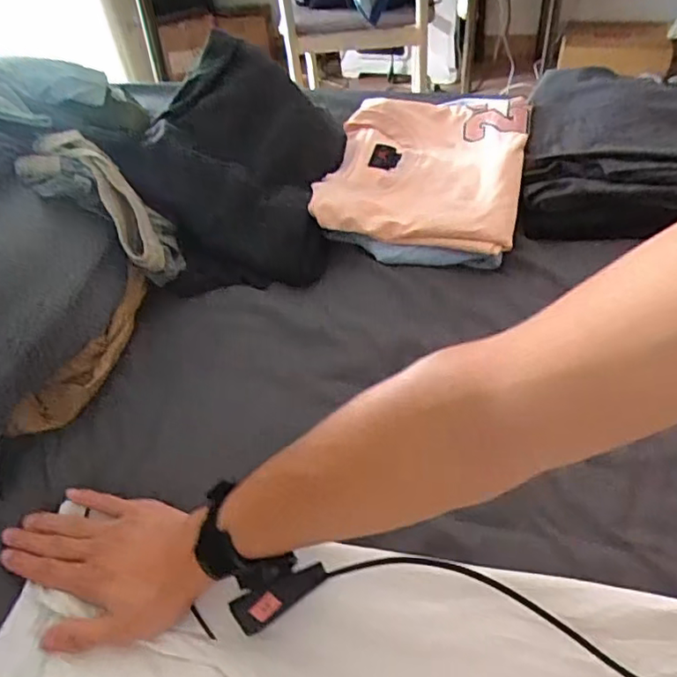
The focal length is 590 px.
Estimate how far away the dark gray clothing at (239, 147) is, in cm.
79.0
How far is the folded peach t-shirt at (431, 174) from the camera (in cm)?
81.2
